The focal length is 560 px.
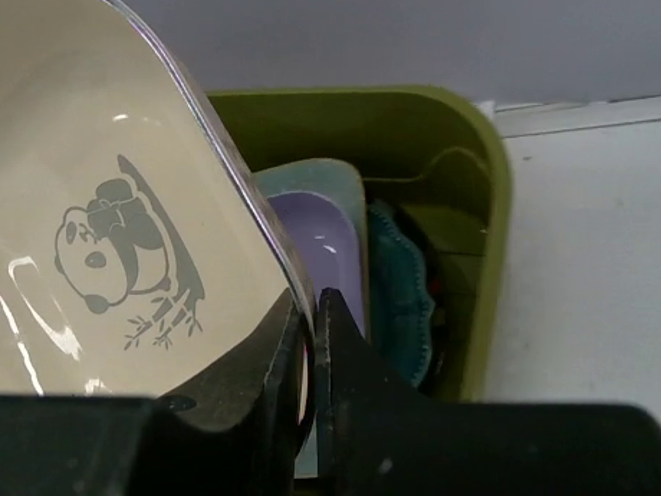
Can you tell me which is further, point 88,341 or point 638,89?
point 638,89

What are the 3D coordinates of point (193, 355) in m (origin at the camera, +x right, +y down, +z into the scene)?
(-0.045, 0.035, 0.185)

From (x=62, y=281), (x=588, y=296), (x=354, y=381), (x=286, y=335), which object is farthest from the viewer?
(x=588, y=296)

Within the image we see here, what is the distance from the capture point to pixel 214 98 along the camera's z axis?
0.399 metres

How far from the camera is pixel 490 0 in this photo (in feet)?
1.301

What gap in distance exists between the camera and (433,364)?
360 millimetres

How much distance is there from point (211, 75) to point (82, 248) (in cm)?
34.4

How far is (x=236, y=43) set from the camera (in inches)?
18.40

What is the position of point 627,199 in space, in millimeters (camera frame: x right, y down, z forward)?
(227, -37, 425)

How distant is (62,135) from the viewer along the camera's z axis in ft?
0.674

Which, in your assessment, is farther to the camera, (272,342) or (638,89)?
(638,89)

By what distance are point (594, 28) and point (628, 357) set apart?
0.239 metres

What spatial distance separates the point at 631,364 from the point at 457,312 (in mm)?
122

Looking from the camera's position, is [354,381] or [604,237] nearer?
[354,381]

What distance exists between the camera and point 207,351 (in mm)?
183

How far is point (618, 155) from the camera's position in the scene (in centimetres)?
44.0

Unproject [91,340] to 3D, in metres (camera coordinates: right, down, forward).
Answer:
(-0.086, 0.033, 0.204)

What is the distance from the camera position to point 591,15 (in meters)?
0.397

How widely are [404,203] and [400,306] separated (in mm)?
111

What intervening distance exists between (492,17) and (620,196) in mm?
167

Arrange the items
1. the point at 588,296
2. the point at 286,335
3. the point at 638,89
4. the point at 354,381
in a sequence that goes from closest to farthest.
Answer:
the point at 354,381, the point at 286,335, the point at 588,296, the point at 638,89

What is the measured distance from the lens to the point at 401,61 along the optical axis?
468mm

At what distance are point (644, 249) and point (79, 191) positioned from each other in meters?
0.380
